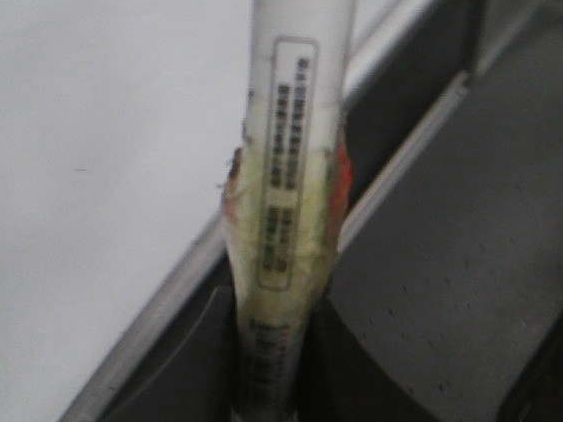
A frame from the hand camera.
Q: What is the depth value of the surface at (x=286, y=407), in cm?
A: Roughly 10.2 cm from the viewpoint.
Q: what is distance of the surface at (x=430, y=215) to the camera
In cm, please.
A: It's roughly 106.4 cm from the lens.
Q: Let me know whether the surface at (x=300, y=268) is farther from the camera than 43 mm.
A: yes
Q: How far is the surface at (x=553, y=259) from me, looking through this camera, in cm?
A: Roughly 97.8 cm from the viewpoint.
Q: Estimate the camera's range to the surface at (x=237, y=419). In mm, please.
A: 104 mm or so.
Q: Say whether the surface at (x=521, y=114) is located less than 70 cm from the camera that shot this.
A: no
